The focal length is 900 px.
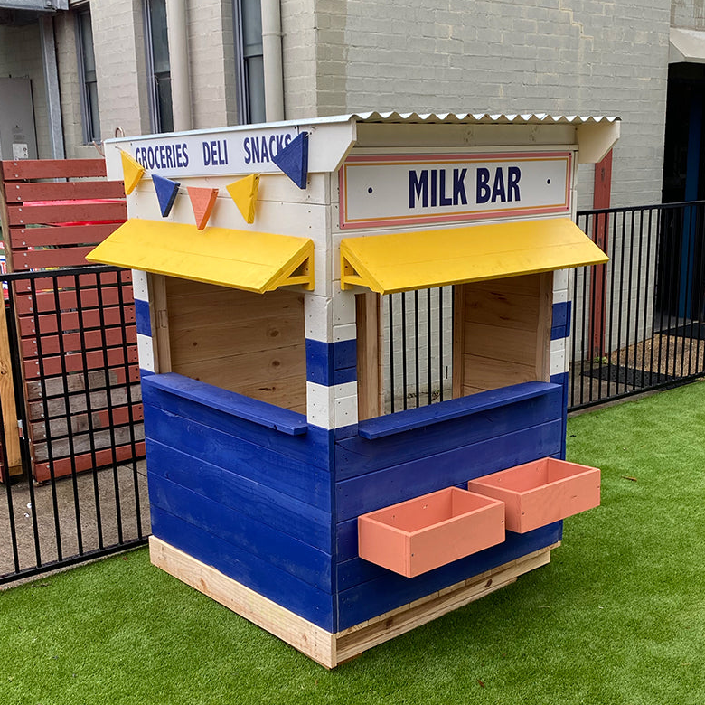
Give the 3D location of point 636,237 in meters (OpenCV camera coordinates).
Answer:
(2.91, -1.18, 9.15)

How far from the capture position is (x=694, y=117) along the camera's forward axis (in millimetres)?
9950

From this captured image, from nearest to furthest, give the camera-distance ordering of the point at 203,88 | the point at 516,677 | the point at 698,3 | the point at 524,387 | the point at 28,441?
1. the point at 516,677
2. the point at 524,387
3. the point at 28,441
4. the point at 203,88
5. the point at 698,3

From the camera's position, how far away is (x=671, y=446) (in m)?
6.28

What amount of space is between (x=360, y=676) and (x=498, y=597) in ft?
3.02

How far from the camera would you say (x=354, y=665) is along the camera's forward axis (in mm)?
3636

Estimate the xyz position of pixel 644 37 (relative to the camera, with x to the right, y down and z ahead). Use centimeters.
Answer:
(276, -297, 849)

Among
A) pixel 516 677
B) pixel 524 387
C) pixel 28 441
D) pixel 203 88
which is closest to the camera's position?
pixel 516 677

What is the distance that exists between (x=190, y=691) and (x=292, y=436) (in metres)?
1.07

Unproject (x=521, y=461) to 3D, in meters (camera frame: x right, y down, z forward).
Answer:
(0.80, 0.51, 4.21)

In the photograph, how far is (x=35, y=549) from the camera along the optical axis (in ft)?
15.5

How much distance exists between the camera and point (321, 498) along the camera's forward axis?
3492 mm

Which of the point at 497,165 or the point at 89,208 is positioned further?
the point at 89,208

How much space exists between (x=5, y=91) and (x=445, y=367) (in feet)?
18.2

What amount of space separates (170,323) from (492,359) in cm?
162

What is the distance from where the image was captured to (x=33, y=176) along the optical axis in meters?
5.65

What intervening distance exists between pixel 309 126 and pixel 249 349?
192 centimetres

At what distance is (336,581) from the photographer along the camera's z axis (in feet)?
11.5

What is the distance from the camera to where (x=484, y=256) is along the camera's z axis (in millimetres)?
3598

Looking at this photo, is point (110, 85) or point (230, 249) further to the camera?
point (110, 85)

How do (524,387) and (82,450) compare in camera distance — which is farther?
(82,450)

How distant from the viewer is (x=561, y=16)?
25.4 ft

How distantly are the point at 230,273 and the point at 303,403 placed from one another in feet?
6.59
